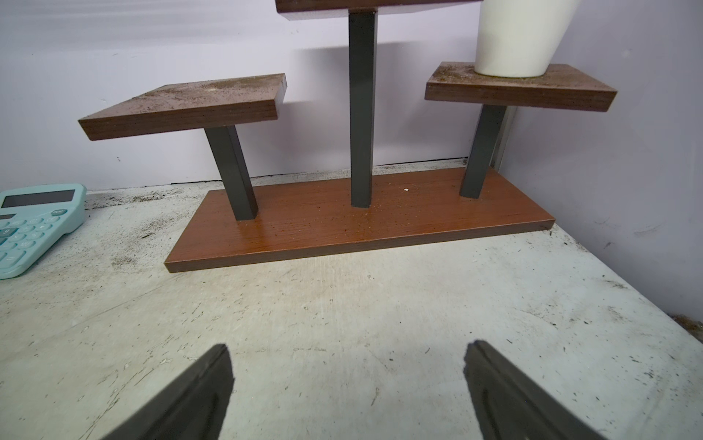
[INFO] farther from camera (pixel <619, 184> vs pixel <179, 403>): pixel <619, 184>
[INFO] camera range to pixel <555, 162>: 34.0cm
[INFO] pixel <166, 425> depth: 6.2cm
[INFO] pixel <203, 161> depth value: 43.1cm
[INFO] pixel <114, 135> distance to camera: 19.8cm
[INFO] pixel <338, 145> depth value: 43.8cm
